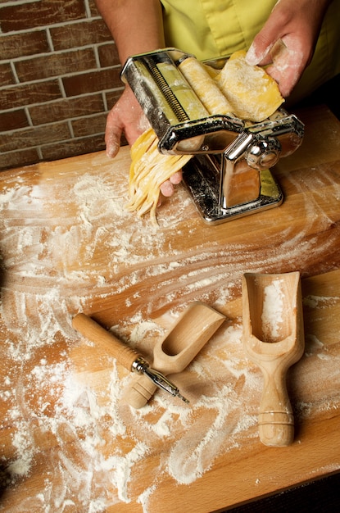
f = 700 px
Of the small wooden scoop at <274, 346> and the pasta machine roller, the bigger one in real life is the pasta machine roller.
